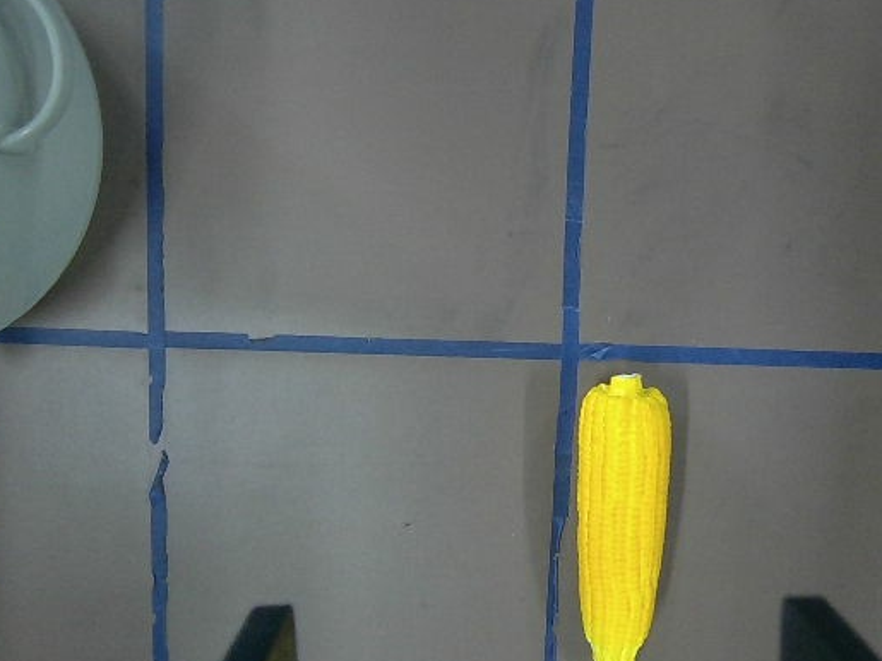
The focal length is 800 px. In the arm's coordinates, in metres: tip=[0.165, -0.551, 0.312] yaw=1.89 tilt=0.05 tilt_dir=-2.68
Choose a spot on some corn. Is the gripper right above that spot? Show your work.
Corn: at (625, 442)
Spot straight below the gripper: (503, 401)
Offset right in the image ≈ 0.065 m
Offset up in the image ≈ -0.017 m
Image right, in the arm's axes = (cos(yaw), sin(yaw)) = (cos(1.89), sin(1.89)) = (-0.314, 0.949)
Image up, in the arm's axes = (-sin(yaw), cos(yaw)) = (-0.949, -0.314)
Move = offset right × image right + offset up × image up = 0.065 × (-0.314, 0.949) + (-0.017) × (-0.949, -0.314) = (-0.004, 0.067) m
New position = tip + move = (0.165, -0.551) + (-0.004, 0.067) = (0.161, -0.484) m
Distance to move = √((-0.004)² + 0.067²) = 0.067 m
Lined up (within 0.02 m)? 0.067 ≥ 0.02, so no
